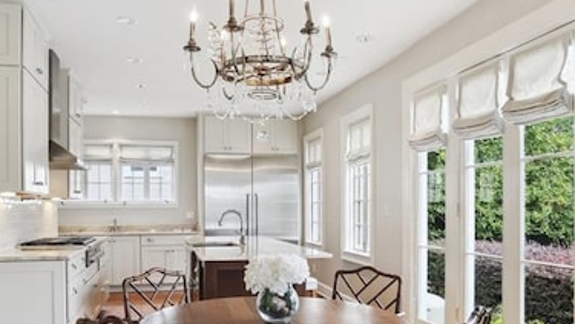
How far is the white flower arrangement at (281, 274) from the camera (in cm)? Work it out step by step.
Endpoints: (244, 274), (309, 274)
Real span ≈ 27.6 cm
Apparent span = 309 - 244 = 65 px
Focal length ≈ 530 px
Distance = focal length · real span / apparent span = 530 · 27.6 / 65 = 225.0 cm
